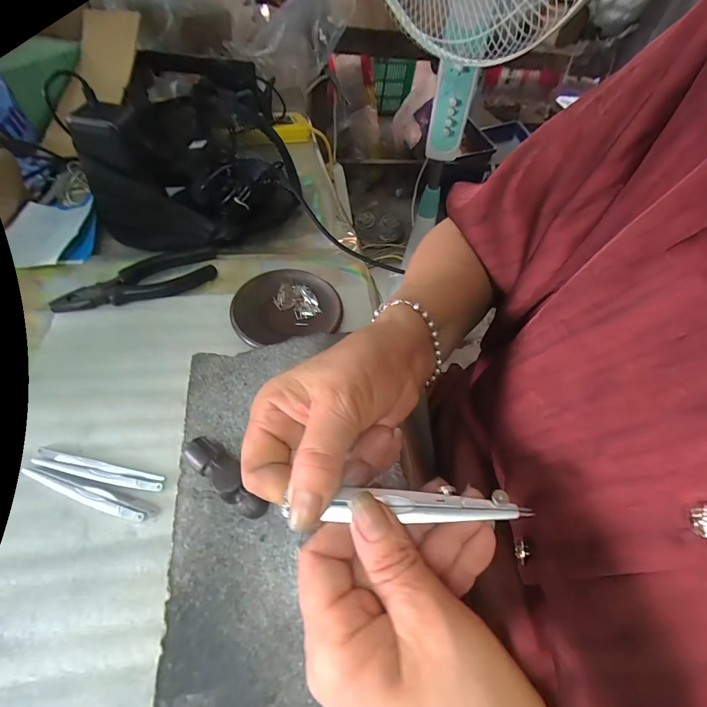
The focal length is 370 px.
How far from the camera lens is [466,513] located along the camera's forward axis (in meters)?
0.163

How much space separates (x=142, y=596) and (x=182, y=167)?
482 mm

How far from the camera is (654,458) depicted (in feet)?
0.551

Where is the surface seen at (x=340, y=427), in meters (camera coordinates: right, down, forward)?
(-0.006, 0.033, 0.167)

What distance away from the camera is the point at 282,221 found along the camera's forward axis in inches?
20.32

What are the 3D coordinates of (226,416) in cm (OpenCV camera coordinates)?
(-9.2, 4.6, 27.1)

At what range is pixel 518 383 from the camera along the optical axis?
8.55 inches

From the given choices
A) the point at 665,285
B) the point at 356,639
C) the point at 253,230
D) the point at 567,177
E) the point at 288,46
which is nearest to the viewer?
the point at 356,639

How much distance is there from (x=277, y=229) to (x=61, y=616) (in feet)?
1.444

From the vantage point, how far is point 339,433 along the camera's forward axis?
166 millimetres

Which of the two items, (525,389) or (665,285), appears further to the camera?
(525,389)

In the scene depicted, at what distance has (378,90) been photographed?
2072 mm

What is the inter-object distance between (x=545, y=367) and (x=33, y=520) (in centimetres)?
35.9

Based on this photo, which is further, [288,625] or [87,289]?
[87,289]

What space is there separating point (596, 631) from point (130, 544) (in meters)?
0.285

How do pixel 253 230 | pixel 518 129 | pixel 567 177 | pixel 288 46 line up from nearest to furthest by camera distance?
pixel 567 177 < pixel 253 230 < pixel 288 46 < pixel 518 129

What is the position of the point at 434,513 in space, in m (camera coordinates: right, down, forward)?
(0.036, 0.071, 0.164)

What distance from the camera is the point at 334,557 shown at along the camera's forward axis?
157 mm

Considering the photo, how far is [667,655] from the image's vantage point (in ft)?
0.479

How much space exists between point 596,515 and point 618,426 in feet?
0.142

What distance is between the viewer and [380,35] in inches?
31.89

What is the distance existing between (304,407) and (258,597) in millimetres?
116

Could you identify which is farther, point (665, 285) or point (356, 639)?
point (665, 285)
